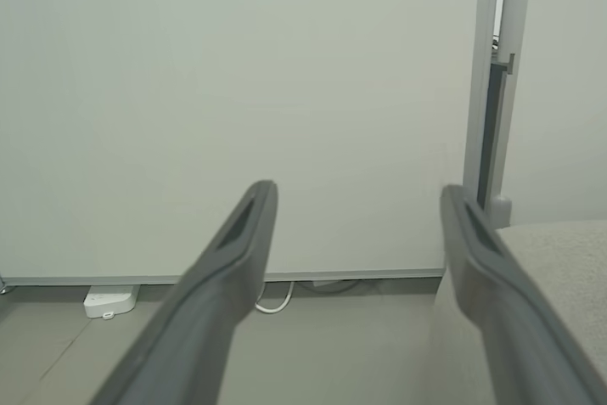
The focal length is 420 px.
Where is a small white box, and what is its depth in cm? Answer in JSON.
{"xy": [110, 300], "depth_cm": 84.3}
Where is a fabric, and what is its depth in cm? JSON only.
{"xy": [581, 258], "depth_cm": 40.0}
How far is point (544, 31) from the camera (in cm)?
66.1
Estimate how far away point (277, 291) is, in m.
0.903
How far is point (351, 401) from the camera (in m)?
0.663
